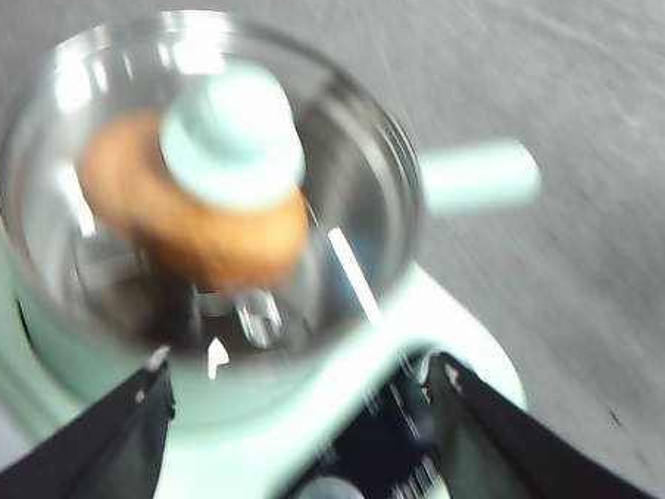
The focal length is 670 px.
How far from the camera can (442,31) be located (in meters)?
0.540

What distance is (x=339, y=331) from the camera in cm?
22.7

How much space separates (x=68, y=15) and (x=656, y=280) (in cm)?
44.2

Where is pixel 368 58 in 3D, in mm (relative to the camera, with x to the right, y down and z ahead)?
(27, -145, 502)

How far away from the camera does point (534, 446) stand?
0.292 ft

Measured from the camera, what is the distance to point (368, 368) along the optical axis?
0.321m

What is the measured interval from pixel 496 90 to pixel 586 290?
0.560 feet

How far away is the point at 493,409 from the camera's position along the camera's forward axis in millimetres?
99

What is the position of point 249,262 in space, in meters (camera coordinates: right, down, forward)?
(-0.030, 0.005, 0.240)

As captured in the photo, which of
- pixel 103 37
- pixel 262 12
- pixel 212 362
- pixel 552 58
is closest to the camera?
pixel 212 362

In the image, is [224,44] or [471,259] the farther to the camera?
[471,259]

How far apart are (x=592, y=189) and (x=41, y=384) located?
15.76 inches

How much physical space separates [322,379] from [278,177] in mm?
122

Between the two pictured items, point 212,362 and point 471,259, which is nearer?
point 212,362

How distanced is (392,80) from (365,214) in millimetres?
245

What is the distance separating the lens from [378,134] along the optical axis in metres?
0.278

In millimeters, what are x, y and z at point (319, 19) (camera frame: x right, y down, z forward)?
(-10, -177, 507)

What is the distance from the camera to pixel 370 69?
497mm

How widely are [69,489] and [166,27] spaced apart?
0.745 feet

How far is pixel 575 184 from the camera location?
0.499 meters

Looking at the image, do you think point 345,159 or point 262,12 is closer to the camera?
point 345,159

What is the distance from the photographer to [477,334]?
347 mm

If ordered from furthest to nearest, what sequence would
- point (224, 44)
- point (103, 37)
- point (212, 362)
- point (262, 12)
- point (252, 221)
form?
point (262, 12) → point (224, 44) → point (103, 37) → point (252, 221) → point (212, 362)
